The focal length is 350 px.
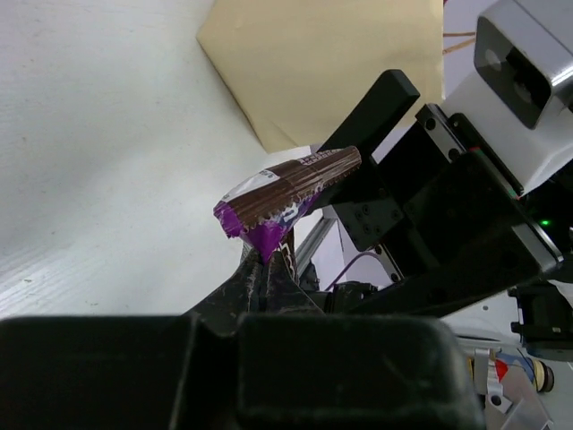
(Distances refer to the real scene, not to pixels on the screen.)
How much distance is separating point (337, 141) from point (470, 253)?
88 millimetres

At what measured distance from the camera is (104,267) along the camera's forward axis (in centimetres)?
29.8

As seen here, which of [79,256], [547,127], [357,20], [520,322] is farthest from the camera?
[520,322]

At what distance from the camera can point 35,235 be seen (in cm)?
24.9

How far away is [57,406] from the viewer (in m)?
0.03

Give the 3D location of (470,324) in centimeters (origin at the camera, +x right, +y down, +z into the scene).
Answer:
(26.5, 14.7, 48.3)

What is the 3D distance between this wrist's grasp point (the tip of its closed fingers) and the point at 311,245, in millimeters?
588

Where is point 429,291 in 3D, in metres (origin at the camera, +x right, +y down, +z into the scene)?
(0.068, 0.033, 0.159)

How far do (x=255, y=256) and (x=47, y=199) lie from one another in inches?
8.29

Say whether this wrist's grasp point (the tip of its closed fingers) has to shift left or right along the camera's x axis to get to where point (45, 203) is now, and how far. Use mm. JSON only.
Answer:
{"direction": "left", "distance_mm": 167}

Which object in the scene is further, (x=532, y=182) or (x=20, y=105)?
(x=20, y=105)

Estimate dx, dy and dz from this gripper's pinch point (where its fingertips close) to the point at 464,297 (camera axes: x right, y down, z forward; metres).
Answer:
(0.085, 0.018, 0.001)

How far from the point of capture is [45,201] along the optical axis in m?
0.26

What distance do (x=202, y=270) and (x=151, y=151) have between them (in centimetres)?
14.8

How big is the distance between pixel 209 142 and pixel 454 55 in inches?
19.00

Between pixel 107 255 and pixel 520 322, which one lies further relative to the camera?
pixel 520 322

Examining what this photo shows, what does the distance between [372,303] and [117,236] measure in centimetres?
23.7

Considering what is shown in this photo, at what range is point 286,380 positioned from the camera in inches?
1.19

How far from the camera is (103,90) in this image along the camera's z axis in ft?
0.99

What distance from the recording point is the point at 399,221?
0.20 meters

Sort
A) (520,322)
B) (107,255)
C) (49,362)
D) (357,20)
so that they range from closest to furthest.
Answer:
(49,362), (107,255), (357,20), (520,322)

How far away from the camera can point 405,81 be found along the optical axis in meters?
0.17

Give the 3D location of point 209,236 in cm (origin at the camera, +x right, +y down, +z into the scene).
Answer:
(-8.6, 2.2, 42.7)

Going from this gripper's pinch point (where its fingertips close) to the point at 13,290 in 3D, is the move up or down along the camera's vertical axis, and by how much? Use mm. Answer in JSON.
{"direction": "down", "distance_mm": 32}

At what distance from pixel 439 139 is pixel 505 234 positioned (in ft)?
0.19

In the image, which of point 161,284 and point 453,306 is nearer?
point 453,306

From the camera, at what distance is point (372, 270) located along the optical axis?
879 millimetres
